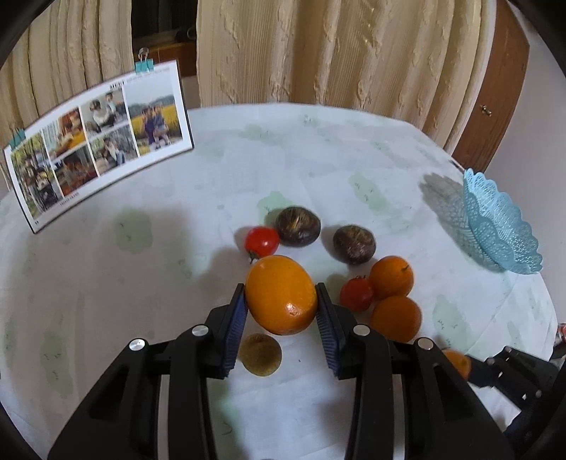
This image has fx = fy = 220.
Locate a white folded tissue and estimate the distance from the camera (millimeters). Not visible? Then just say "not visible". not visible
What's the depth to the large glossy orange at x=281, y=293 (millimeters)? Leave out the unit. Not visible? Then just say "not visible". 101
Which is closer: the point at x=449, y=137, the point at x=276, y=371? point at x=276, y=371
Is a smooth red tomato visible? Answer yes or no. yes
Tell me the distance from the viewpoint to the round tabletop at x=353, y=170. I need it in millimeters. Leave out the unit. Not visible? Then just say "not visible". 287
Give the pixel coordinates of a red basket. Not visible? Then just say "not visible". not visible
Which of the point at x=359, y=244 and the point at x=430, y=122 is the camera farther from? point at x=430, y=122
